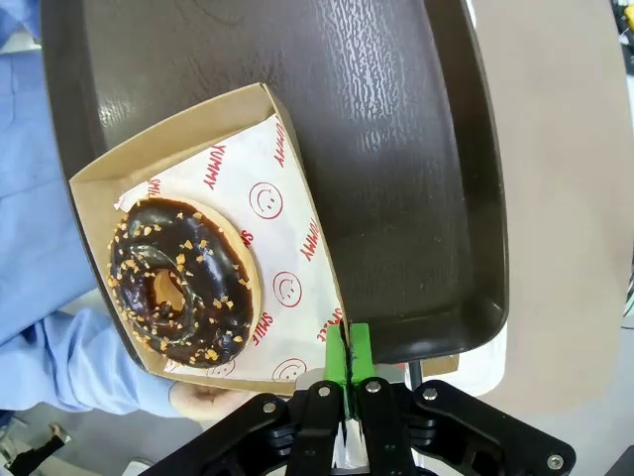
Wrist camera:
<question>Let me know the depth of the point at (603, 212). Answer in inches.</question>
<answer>It's roughly 17.3 in from the lens.</answer>
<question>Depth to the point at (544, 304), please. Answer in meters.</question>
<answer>The depth is 0.493 m.</answer>
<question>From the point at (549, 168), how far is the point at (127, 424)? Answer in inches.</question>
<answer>Somewhere around 106.9 in.</answer>
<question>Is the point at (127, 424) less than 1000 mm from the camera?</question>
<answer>no</answer>
